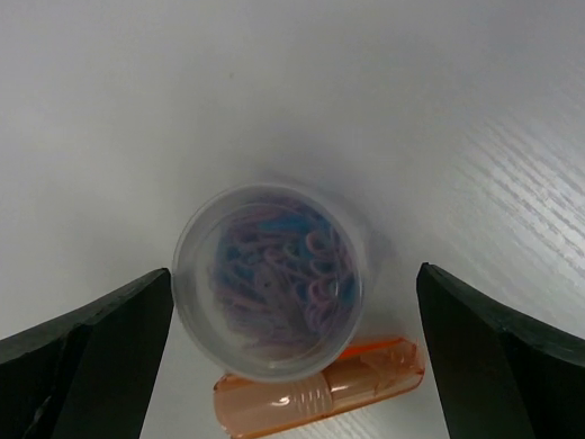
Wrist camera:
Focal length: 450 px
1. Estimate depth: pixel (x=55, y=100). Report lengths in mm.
203 mm
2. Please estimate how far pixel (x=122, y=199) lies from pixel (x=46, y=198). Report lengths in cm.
4.0 cm
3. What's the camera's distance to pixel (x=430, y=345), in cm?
12.9 cm
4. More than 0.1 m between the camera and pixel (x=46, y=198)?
Yes
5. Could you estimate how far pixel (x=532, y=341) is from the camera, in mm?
80 mm
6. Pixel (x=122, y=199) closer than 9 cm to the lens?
No
